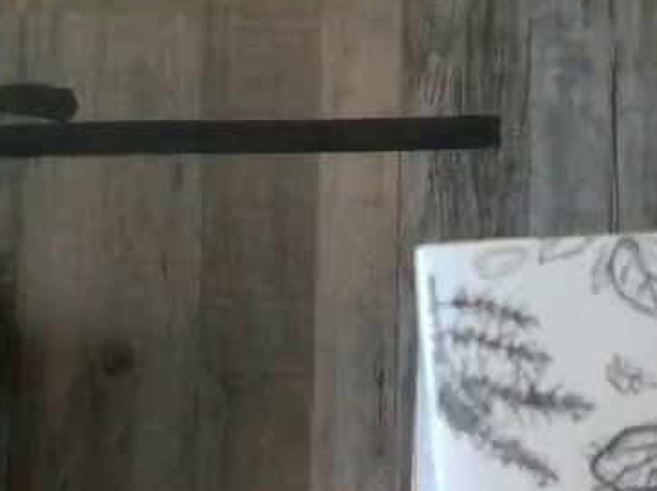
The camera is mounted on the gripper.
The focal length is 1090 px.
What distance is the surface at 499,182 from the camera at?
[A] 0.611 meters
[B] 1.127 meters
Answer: [A]
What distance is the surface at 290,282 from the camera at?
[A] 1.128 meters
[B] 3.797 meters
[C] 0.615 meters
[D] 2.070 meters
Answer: [C]
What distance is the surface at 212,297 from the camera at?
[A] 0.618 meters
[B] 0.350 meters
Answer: [A]
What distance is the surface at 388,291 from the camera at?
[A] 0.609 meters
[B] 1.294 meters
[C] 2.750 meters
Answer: [A]
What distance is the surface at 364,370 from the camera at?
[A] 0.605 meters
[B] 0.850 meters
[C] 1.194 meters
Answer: [A]
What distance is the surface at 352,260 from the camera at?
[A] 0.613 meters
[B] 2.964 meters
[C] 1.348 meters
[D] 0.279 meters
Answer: [A]
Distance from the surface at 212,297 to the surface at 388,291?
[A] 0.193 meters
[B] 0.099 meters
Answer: [B]
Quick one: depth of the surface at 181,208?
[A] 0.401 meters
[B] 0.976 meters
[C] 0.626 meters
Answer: [C]
